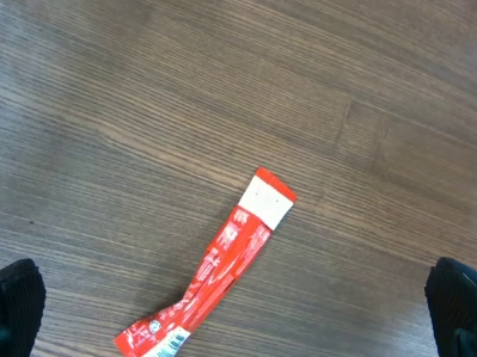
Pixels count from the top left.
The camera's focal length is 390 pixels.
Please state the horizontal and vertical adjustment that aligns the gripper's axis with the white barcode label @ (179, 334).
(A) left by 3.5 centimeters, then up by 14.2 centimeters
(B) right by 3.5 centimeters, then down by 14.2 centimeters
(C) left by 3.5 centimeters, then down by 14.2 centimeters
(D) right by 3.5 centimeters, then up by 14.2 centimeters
C
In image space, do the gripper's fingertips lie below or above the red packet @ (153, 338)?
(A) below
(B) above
B
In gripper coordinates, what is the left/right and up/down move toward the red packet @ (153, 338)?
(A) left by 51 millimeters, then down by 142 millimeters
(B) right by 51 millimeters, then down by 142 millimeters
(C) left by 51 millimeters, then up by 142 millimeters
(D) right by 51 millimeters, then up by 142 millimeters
A
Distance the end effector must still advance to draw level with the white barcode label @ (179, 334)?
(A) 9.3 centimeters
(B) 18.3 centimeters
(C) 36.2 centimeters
A
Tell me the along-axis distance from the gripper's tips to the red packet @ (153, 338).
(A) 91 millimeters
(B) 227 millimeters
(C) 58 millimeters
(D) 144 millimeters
A
